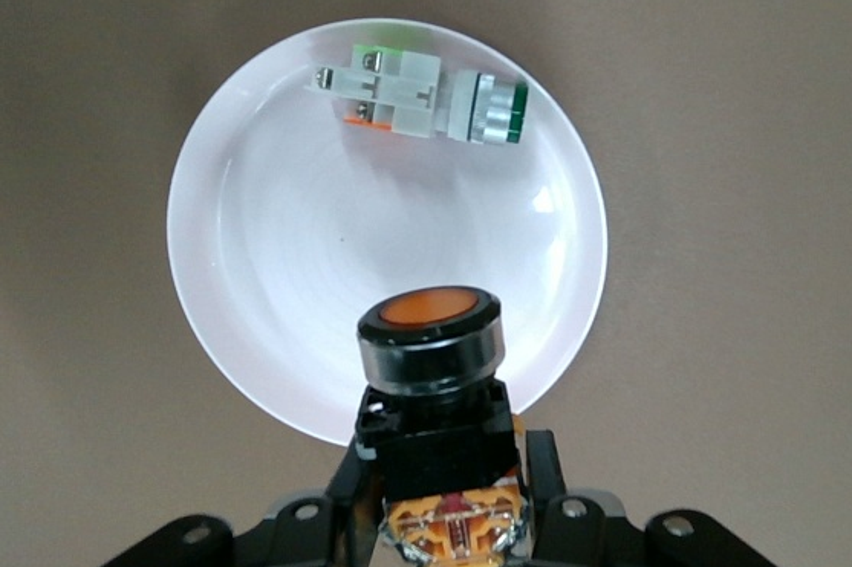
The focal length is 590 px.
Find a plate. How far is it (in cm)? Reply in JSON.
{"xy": [308, 217], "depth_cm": 26.2}
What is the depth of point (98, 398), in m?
0.283
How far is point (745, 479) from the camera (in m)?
0.285
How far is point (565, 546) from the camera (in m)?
0.102
